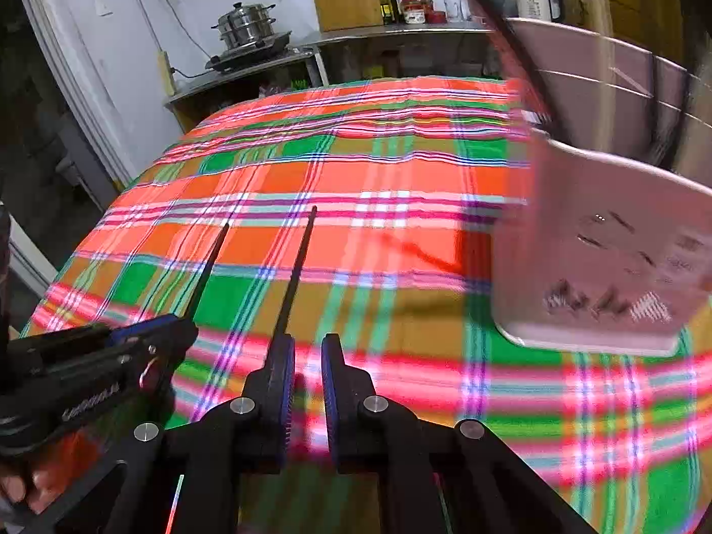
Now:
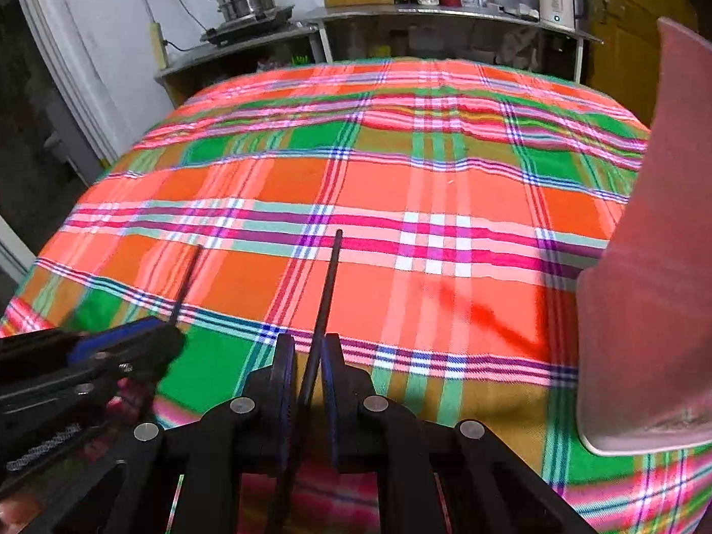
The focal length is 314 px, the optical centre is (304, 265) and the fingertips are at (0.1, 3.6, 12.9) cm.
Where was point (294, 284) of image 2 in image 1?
[282, 242]
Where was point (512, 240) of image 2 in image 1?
[441, 203]
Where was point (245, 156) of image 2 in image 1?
[249, 164]
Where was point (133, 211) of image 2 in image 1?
[162, 209]
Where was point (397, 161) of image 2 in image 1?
[360, 159]
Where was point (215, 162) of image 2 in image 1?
[226, 170]
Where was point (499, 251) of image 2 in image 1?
[429, 210]
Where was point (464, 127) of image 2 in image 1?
[416, 130]
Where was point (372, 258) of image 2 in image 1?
[335, 221]
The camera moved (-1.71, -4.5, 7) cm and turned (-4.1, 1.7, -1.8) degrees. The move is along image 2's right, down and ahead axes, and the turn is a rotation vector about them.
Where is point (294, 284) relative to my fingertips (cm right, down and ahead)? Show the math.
Match in image 1: (282, 242)
Lens distortion: small
With the camera's turn undone = (282, 242) rotated by (4.1, -1.7, 1.8) degrees = (273, 218)
Parallax in y = 218 - 284 = -66 px
Pixels from centre = 218 - 265 = -47 px
Depth = (focal length * move down - pixels from centre * move ahead) / parallax = (314 * (-4.5) - (-47) * 7) / (-66) = (-1413 - (-329)) / (-66) = -1084 / (-66) = 16.4 cm
Right of the camera = (x - centre x) * depth / focal length = (294 - 304) * 16.4 / 314 = -0.5 cm
Down from the camera = (y - centre y) * depth / focal length = (284 - 265) * 16.4 / 314 = 1.0 cm
Offset = (right, down, depth) - fingertips = (-0.5, 1.0, 16.4) - (0.1, 3.6, 12.9) = (-0.6, -2.6, 3.5) cm
Would closing now pinch that exact spot? no
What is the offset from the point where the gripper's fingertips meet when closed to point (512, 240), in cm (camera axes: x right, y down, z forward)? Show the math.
Match in image 1: (441, 203)
Lens distortion: too large to triangulate
Depth by eye ≈ 14.3 cm
Right of the camera ≈ 11.3 cm
Down from the camera ≈ -1.4 cm
Offset = (right, down, depth) - fingertips = (11.3, -1.4, 14.3) - (0.1, 3.6, 12.9) = (11.2, -5.0, 1.4) cm
Would closing now pinch that exact spot? no
